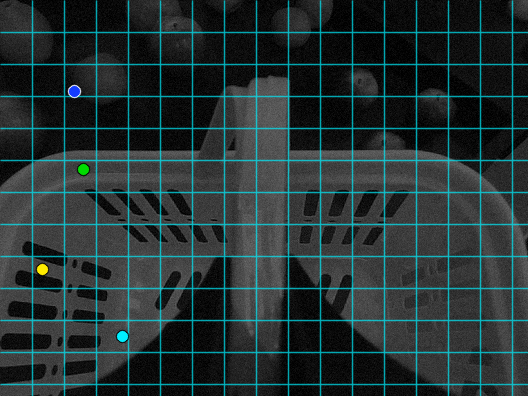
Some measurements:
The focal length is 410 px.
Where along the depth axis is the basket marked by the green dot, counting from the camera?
about 23.7 cm

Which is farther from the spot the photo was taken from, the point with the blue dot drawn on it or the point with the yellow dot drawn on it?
the point with the blue dot drawn on it

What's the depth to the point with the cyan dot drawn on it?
about 32.4 cm

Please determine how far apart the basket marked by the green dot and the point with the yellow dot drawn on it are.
about 6.8 cm

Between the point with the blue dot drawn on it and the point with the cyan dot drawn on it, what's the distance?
about 45.2 cm

